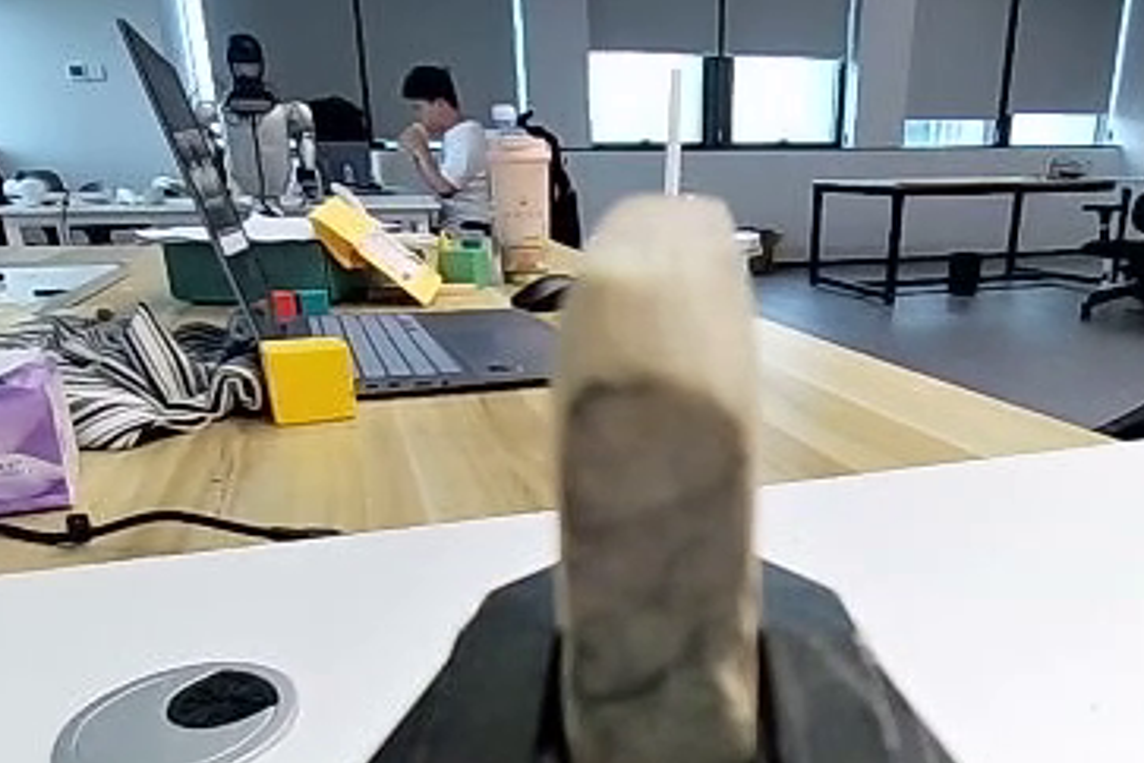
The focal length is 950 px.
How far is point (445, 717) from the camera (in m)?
0.068
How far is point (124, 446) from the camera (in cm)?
45.3
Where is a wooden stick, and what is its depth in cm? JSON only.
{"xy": [691, 565], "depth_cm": 6.0}
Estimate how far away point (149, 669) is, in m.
0.230
